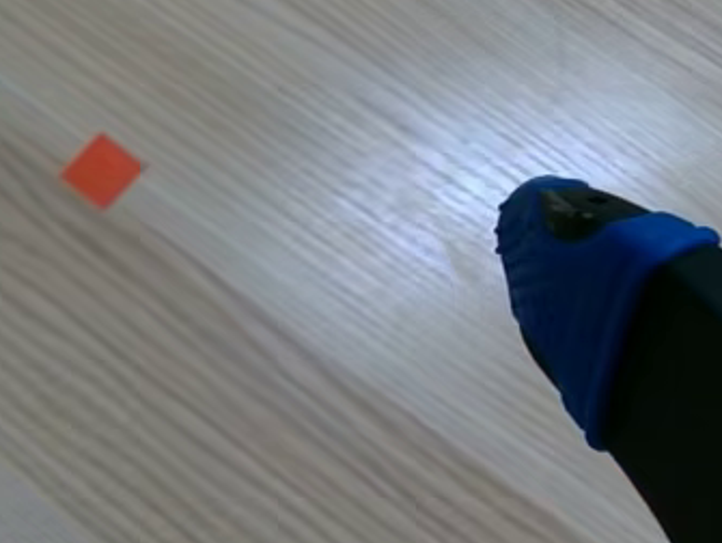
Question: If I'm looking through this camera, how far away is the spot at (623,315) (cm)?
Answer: The estimated depth of the spot at (623,315) from the camera is 9.9 centimeters.

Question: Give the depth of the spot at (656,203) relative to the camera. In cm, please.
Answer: The camera is separated from the spot at (656,203) by 31.9 centimeters.

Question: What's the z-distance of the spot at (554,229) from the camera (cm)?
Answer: The camera is separated from the spot at (554,229) by 11.0 centimeters.

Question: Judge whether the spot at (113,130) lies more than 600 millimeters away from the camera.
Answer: No

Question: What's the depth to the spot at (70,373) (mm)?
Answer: Relative to the camera, the spot at (70,373) sits at a depth of 257 millimeters.

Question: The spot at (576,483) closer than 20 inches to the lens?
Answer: Yes

